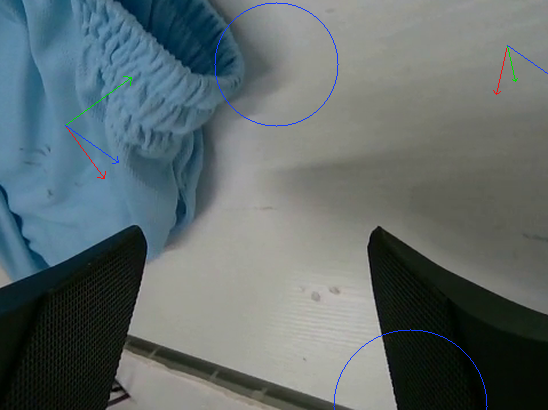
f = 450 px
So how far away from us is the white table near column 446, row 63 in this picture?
Roughly 12.5 cm
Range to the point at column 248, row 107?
Roughly 17.6 cm
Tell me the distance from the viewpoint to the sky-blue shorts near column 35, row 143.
Roughly 29.0 cm
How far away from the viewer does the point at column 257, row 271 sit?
Roughly 24.7 cm
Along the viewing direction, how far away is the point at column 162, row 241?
Roughly 22.3 cm
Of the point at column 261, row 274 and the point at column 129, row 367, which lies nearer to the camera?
The point at column 261, row 274
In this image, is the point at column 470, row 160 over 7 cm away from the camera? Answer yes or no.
Yes
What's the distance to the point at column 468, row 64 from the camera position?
Roughly 12.1 cm
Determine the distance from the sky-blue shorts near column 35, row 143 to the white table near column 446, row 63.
Roughly 26.4 cm
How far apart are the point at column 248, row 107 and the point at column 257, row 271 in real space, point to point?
Roughly 10.4 cm
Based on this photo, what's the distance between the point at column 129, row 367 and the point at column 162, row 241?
Roughly 34.3 cm
